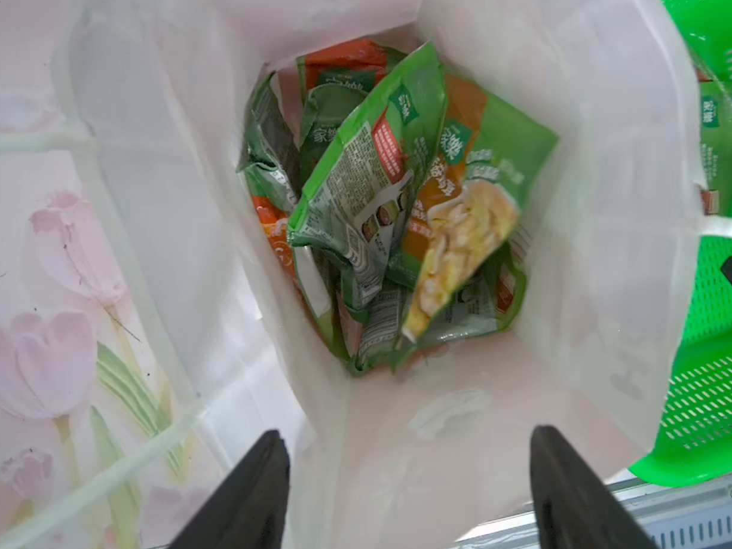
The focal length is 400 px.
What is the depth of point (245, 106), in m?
0.225
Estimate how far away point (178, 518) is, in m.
0.373
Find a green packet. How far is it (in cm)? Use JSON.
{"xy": [351, 213], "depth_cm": 25.7}
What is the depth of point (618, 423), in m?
0.139
